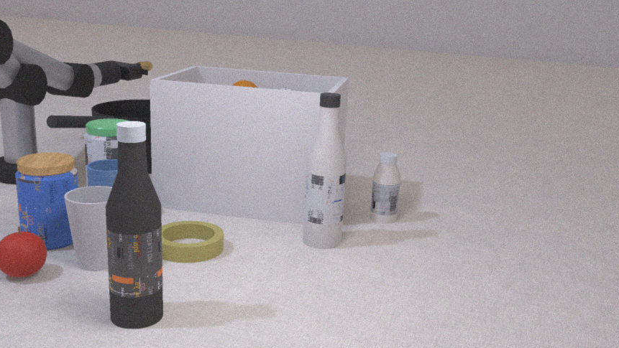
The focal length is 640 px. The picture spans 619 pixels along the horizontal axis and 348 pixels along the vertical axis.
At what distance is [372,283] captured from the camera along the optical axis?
872 millimetres

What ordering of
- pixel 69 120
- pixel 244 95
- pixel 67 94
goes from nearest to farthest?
pixel 244 95 → pixel 69 120 → pixel 67 94

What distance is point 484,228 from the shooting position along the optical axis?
1.09 meters

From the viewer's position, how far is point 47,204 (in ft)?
2.95

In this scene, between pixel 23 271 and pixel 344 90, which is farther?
pixel 344 90

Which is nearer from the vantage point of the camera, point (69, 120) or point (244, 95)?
point (244, 95)

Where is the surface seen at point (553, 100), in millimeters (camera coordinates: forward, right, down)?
(2432, 921, -280)

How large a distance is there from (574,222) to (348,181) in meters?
0.43

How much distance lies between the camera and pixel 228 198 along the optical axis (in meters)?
1.08

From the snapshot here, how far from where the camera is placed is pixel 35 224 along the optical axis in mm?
905

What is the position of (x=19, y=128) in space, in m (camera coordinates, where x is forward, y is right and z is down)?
(1.181, -0.532, -0.083)

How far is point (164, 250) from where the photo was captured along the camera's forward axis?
0.91 meters

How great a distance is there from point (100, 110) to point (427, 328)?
0.90 meters

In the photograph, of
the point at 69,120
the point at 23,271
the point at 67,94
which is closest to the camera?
the point at 23,271

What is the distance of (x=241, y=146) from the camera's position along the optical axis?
105.0 cm

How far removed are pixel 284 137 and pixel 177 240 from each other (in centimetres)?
23.2

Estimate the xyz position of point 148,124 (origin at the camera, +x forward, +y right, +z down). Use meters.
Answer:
(1.262, -0.315, -0.097)

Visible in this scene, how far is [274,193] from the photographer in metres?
1.06

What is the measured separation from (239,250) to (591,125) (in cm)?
145.8

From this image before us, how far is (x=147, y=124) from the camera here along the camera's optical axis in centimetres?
126.1

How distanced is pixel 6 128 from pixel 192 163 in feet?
1.24

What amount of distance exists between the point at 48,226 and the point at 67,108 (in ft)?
3.39

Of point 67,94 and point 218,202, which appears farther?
point 67,94
